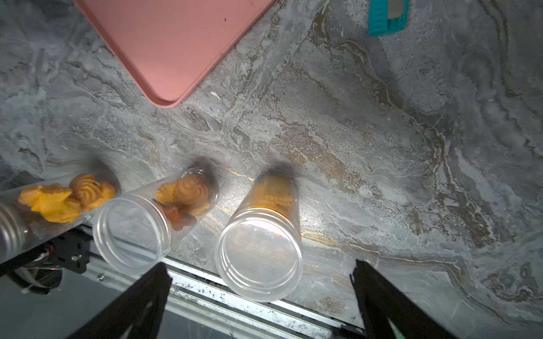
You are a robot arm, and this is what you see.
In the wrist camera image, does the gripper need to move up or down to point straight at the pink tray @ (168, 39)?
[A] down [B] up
B
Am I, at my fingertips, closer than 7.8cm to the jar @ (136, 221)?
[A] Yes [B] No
B
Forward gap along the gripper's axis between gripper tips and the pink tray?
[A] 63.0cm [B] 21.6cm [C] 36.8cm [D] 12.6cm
B
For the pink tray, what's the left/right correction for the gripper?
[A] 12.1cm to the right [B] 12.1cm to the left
B
